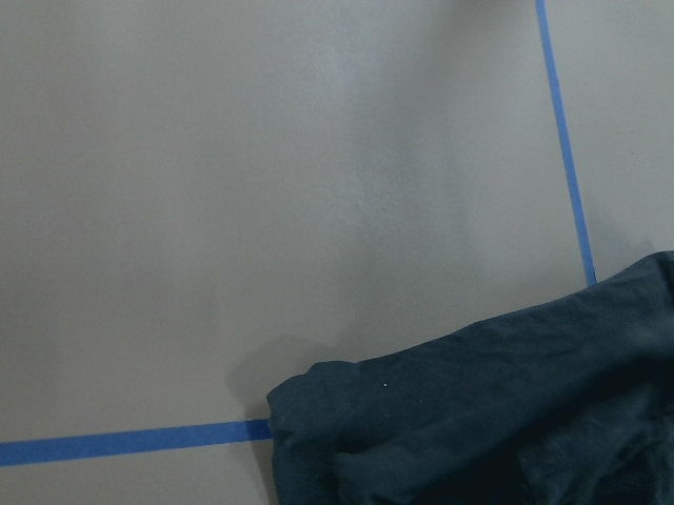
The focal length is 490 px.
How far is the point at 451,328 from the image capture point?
0.988 ft

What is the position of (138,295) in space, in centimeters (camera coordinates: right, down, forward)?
(-9.9, 2.0, 24.5)

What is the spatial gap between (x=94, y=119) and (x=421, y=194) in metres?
0.195

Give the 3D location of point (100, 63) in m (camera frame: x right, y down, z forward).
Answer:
(-0.129, -0.104, 0.265)

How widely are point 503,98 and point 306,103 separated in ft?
0.515

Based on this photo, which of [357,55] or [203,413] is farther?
[357,55]

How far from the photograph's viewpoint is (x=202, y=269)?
25.9 cm

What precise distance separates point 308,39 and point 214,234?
14.6 centimetres

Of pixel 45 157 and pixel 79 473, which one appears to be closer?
pixel 79 473

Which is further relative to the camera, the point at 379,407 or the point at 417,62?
the point at 417,62

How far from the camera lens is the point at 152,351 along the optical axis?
0.790ft

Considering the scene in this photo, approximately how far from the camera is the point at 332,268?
0.931 ft

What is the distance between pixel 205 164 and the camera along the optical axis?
0.895ft

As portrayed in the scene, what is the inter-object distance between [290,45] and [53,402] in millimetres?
240

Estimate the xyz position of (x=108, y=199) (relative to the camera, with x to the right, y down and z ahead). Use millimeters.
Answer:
(-117, -29, 250)

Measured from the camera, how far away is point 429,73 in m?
0.345

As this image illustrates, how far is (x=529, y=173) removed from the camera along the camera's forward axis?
0.356 m

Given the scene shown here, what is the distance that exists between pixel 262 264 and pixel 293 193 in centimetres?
4.7

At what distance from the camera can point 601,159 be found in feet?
1.273

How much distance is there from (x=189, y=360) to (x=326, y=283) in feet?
0.279

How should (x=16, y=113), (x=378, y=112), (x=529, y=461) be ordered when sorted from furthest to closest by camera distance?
(x=378, y=112) > (x=529, y=461) > (x=16, y=113)

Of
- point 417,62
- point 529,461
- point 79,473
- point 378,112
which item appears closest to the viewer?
point 79,473

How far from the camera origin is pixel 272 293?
268mm
